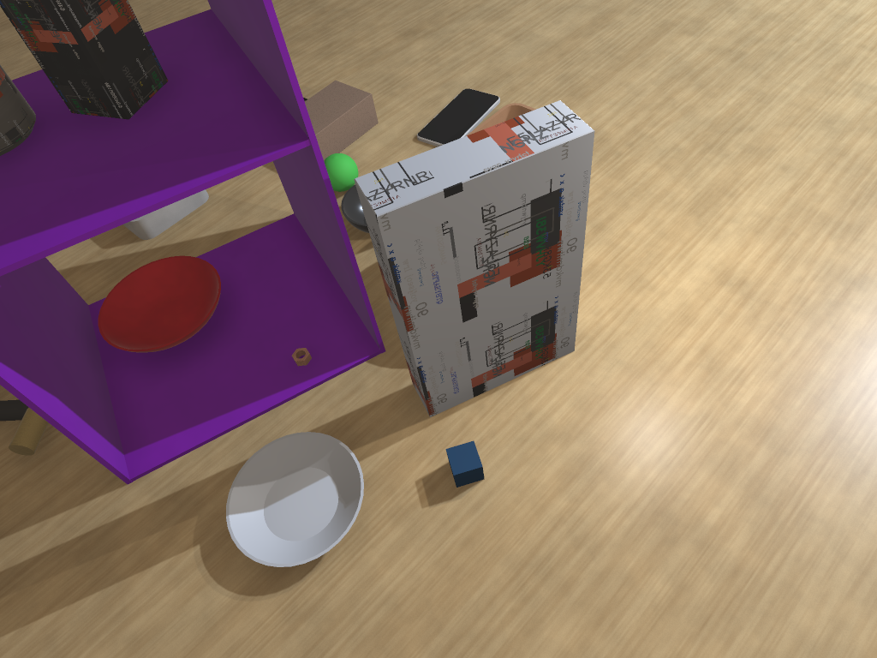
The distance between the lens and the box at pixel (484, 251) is 20.8 inches.
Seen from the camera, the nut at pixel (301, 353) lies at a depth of 29.6 inches.
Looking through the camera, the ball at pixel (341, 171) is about 35.6 inches away.
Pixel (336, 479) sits 25.5 inches from the camera.
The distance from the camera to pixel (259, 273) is 33.6 inches.
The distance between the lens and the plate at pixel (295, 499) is 25.3 inches.
